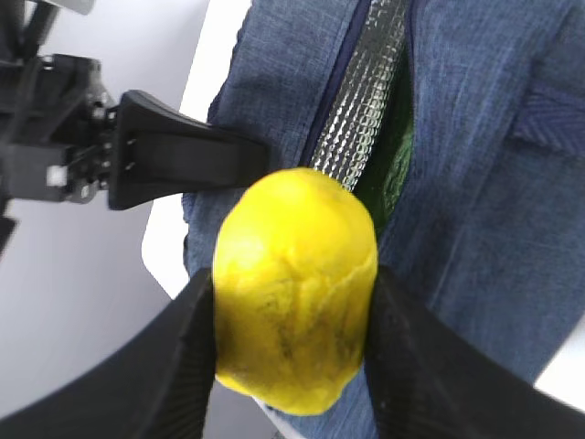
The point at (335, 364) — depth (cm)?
10.9cm
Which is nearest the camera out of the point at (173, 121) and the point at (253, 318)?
The point at (253, 318)
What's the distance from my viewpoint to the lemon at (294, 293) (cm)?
10.4cm
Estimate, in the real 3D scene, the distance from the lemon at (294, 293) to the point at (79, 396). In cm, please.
5.0cm
